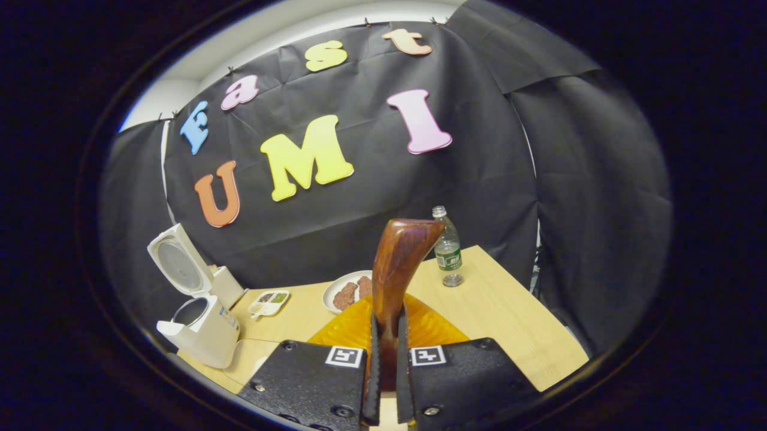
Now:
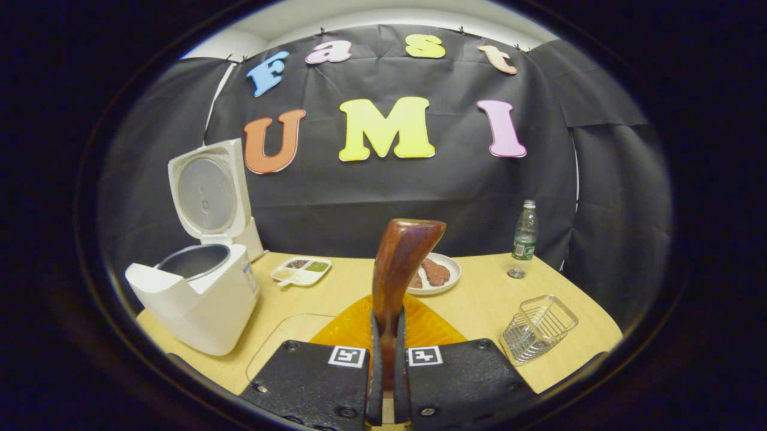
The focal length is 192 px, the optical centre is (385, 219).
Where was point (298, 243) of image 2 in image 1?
[267, 278]
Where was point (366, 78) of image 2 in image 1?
[276, 111]
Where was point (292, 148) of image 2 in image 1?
[235, 198]
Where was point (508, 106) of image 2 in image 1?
[422, 93]
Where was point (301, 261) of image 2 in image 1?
[269, 295]
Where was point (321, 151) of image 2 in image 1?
[258, 196]
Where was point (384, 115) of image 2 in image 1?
[299, 145]
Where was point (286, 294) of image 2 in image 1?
[259, 324]
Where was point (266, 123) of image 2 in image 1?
[209, 180]
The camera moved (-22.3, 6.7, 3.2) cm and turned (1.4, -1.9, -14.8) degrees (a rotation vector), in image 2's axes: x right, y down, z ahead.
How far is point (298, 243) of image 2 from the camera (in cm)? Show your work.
In image 1: (267, 278)
Lens distortion: too large to triangulate
Depth ≈ 71.7 cm
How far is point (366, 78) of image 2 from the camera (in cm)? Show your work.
In image 1: (276, 111)
Lens distortion: too large to triangulate
Depth ≈ 59.3 cm
